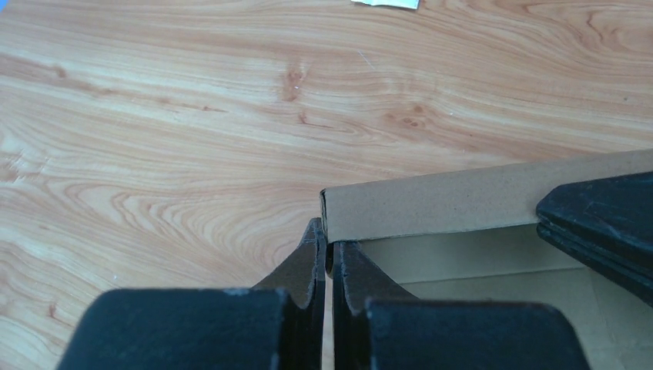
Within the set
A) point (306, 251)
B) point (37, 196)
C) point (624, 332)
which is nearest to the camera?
point (306, 251)

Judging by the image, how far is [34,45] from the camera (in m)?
0.302

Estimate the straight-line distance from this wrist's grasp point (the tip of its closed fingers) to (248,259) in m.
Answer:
0.081

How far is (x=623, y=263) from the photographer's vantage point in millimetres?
88

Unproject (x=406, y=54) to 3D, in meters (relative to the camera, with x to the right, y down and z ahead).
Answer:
(0.052, -0.095, 0.235)

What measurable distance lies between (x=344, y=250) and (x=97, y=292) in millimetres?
198

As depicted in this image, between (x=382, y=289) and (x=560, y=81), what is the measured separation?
0.210 metres

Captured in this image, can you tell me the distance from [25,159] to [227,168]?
0.173 m

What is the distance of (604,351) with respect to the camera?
0.571 feet

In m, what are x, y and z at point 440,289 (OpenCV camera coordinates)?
(0.061, 0.057, 0.188)

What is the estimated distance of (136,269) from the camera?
0.216 metres

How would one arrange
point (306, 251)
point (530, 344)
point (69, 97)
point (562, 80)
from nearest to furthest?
1. point (530, 344)
2. point (306, 251)
3. point (562, 80)
4. point (69, 97)

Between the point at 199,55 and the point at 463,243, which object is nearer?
the point at 463,243

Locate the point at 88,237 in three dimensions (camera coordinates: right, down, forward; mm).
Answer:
(-170, 34, 229)

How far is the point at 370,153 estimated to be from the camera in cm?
21.6

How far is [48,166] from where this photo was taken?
25.5 cm

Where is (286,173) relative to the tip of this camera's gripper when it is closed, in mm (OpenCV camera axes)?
(-29, -27, 71)

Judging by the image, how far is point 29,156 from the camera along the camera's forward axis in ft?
0.856

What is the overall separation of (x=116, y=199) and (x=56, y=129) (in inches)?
3.67

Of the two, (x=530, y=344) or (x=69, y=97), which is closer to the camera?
(x=530, y=344)

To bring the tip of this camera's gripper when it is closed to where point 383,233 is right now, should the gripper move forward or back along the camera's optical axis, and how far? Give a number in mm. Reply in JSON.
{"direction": "back", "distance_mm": 31}

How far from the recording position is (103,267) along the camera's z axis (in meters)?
0.220

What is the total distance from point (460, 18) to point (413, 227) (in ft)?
0.630

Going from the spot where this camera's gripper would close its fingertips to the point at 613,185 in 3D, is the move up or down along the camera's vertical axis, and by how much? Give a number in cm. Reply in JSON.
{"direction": "up", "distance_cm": 1.8}

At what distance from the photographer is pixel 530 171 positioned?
120mm

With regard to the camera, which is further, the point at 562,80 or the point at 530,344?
the point at 562,80

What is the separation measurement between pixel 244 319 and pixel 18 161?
13.17 inches
